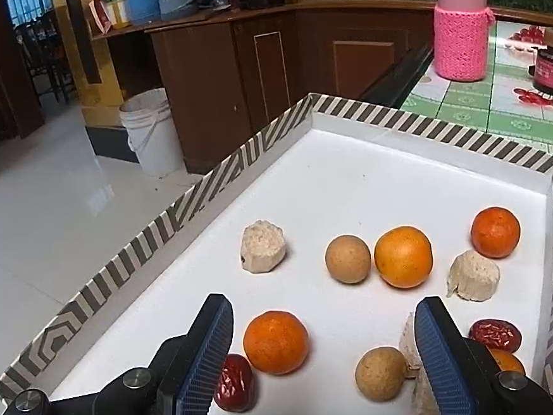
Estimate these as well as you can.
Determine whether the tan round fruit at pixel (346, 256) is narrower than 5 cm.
yes

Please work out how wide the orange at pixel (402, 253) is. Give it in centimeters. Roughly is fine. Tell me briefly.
roughly 3 cm

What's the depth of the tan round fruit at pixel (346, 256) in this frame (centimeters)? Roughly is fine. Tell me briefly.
Roughly 21 cm from the viewpoint.

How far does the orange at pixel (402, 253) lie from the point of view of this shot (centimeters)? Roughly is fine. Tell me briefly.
That's 20 cm.

